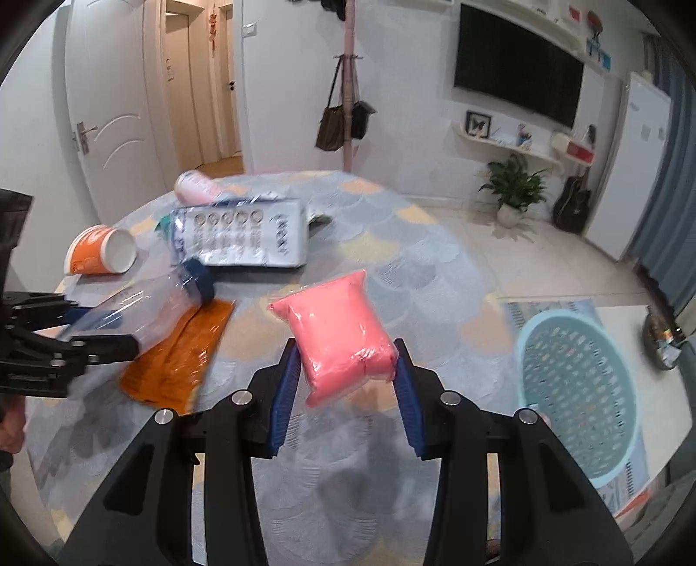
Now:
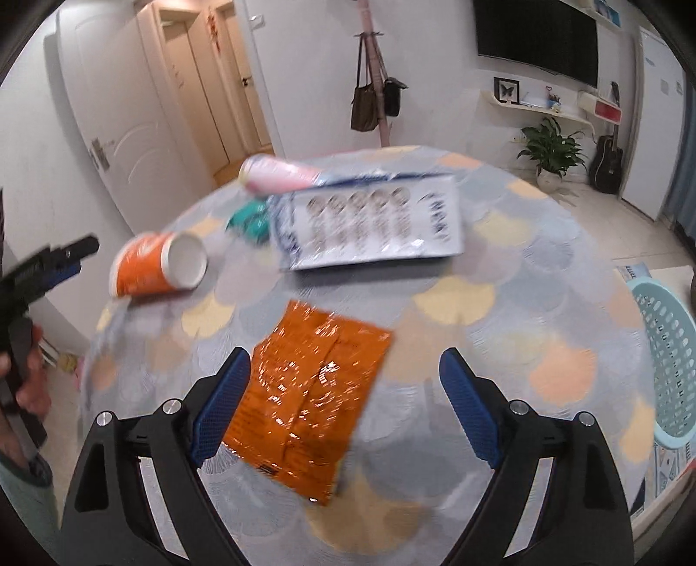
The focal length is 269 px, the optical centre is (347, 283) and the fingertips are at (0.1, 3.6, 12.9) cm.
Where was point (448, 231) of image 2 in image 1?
[287, 246]
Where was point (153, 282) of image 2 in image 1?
[95, 265]
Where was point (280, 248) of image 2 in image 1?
[173, 249]
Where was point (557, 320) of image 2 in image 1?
[388, 333]
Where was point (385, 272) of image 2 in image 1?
[247, 275]
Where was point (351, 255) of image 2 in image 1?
[216, 259]
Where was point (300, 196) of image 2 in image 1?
[191, 211]
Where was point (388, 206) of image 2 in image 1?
[247, 223]
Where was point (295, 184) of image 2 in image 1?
[204, 199]
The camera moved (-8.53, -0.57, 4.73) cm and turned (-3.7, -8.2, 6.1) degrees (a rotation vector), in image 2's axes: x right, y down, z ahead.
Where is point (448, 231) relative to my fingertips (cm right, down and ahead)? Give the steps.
Same point in image 1: (287, 246)
Lens distortion: small
Corrected for the turn = (287, 246) rotated by (3.7, 8.2, -6.1) degrees = (322, 234)
Disparity in x = 322 − 448 = -126 px
Pixels from centre = 322 − 347 = -25 px
Depth = (focal length × move right − pixels from centre × move ahead) / disparity = (269 × (-8.53) − (-25) × 4.73) / (-126) = (-2294.57 − (-118.25)) / (-126) = -2176.32 / (-126) = 17.3 cm
Right of the camera ≈ 6.9 cm
Down from the camera ≈ -3.5 cm
From the fingertips = (right, down, depth) − fingertips = (6.9, -3.5, 17.3) − (0.1, 3.6, 12.9) = (6.8, -7.1, 4.4) cm
Would the fingertips close on that exact spot? no
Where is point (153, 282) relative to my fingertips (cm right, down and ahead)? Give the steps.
Same point in image 1: (95, 265)
Lens distortion: too large to triangulate
Depth ≈ 19.8 cm
Right of the camera ≈ -17.7 cm
Down from the camera ≈ -0.1 cm
From the fingertips = (right, down, depth) − fingertips = (-17.7, -0.1, 19.8) − (0.1, 3.6, 12.9) = (-17.8, -3.7, 6.9) cm
Would the fingertips close on that exact spot? no
